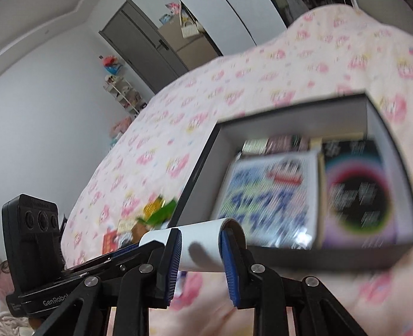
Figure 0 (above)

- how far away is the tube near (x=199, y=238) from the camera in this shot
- 12.2 centimeters
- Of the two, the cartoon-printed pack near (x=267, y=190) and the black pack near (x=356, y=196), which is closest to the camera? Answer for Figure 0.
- The black pack
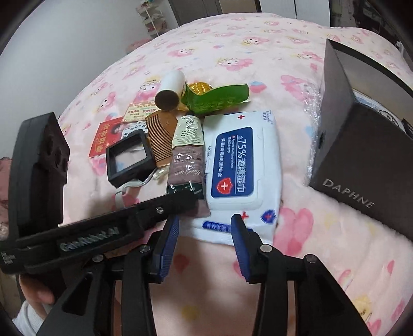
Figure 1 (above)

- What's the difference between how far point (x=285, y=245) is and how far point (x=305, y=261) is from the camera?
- 5.6 centimeters
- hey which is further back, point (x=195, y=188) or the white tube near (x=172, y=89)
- The white tube near (x=172, y=89)
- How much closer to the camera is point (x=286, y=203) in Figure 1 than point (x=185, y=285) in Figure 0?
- 12.4 centimeters
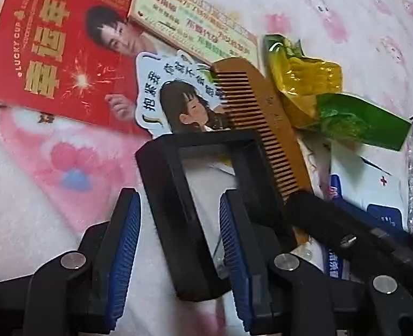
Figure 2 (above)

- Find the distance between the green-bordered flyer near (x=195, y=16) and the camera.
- 19.4 centimeters
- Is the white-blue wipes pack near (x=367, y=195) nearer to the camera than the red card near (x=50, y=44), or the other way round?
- The red card
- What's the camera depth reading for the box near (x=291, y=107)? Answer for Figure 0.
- 27.6 centimeters
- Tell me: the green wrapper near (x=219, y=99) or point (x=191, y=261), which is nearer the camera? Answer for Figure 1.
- Point (x=191, y=261)
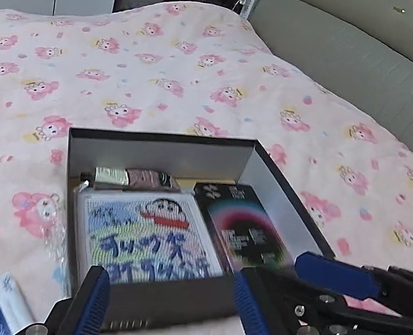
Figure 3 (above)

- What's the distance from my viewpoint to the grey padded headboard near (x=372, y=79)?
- 84.9 centimeters
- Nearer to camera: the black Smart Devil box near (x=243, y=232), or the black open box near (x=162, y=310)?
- The black open box
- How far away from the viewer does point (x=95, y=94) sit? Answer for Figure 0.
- 212.4 centimeters
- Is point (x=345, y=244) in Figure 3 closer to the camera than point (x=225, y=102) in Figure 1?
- No
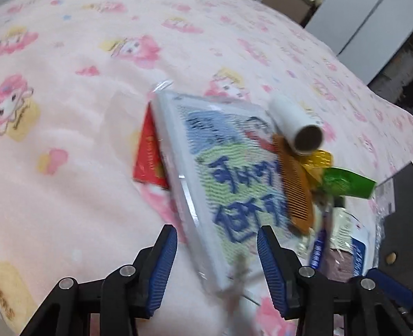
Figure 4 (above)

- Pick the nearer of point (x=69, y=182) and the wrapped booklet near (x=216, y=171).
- Point (x=69, y=182)
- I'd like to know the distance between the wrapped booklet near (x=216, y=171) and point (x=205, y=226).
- 4.8 centimeters
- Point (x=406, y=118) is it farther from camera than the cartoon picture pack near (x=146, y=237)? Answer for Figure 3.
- Yes
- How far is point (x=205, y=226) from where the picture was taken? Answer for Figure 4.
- 14.0 centimeters
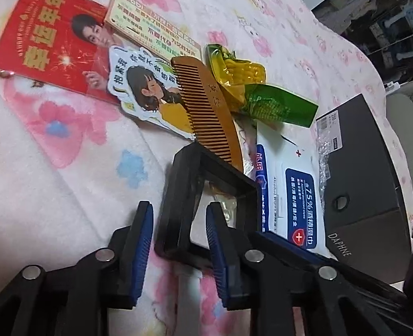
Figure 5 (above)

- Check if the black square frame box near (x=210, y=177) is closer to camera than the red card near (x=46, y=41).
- No
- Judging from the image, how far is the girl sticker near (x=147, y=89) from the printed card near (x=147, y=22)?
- 7.4 centimeters
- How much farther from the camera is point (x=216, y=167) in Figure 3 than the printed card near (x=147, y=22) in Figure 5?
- 32.9 centimeters
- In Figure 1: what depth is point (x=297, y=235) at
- 11.9 centimeters
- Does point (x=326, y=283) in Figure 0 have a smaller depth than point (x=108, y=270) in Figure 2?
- No
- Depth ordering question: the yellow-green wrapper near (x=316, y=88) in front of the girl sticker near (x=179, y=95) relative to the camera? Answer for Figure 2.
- No
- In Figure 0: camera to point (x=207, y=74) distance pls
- 94.2 centimeters
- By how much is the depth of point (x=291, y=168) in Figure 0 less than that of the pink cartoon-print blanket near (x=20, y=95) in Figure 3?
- 28.2 centimeters
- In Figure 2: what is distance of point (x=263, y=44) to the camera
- 23.5 centimeters
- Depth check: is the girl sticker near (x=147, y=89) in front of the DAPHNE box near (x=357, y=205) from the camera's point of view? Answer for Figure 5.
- Yes
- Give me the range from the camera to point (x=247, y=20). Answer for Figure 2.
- 23.2 centimeters
